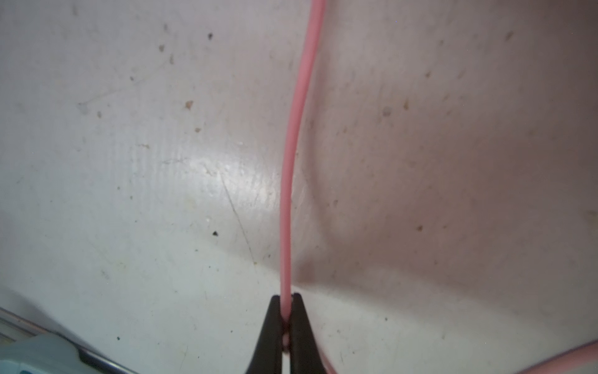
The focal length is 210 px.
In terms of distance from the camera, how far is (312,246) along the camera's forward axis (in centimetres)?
9.7

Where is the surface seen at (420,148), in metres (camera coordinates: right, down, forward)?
(0.047, -0.012, 0.074)

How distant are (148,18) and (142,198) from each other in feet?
0.245

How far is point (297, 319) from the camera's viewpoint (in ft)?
0.249

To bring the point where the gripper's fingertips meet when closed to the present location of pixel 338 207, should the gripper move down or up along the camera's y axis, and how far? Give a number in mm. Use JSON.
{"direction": "up", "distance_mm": 42}

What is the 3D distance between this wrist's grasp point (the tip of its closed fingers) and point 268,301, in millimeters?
25

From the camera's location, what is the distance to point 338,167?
0.082 metres

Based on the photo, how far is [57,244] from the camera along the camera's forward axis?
0.451ft

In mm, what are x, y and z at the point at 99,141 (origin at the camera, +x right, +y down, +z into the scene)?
(-90, -20, 101)

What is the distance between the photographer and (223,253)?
11.0 cm

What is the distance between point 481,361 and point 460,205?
0.080 meters

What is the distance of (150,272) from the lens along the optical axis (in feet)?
0.420

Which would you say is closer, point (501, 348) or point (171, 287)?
point (501, 348)

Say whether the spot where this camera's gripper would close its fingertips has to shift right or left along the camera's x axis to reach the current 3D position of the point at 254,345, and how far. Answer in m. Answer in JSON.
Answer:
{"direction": "left", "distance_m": 0.019}

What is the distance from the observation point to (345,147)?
0.258 ft

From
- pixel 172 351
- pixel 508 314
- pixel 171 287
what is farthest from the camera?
pixel 172 351

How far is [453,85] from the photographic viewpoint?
0.065 metres

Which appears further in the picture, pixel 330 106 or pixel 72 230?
pixel 72 230

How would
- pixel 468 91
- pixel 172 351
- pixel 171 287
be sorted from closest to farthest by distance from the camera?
pixel 468 91 → pixel 171 287 → pixel 172 351

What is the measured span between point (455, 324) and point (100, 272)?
8.06 inches

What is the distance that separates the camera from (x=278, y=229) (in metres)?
0.098

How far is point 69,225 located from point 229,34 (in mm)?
145

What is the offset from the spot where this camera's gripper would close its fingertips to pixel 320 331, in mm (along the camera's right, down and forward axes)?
(20, 25, 21)

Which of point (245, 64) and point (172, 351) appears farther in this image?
point (172, 351)

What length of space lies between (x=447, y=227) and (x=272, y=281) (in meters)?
0.082

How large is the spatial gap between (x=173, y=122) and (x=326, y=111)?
64mm

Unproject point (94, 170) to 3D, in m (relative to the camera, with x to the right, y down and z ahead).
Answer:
(-0.099, -0.008, 0.108)
